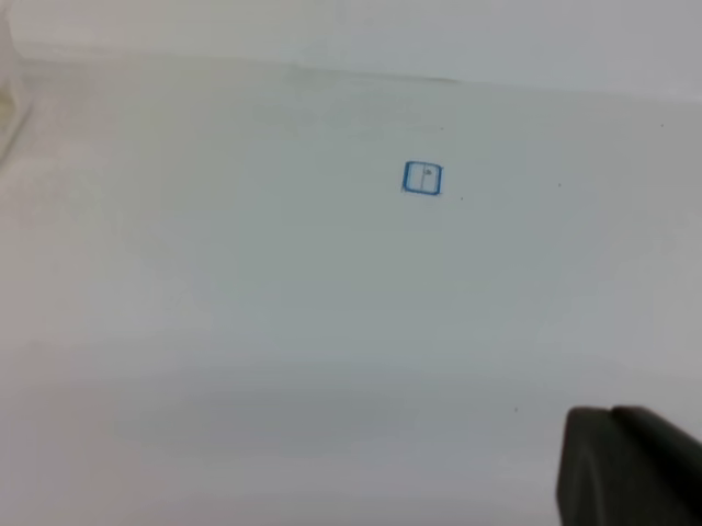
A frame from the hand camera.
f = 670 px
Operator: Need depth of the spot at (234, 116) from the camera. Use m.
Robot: 0.449
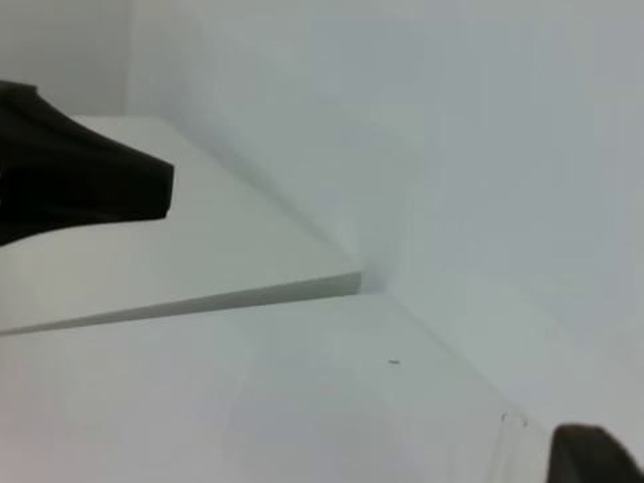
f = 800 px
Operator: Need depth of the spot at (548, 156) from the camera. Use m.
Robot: 0.718
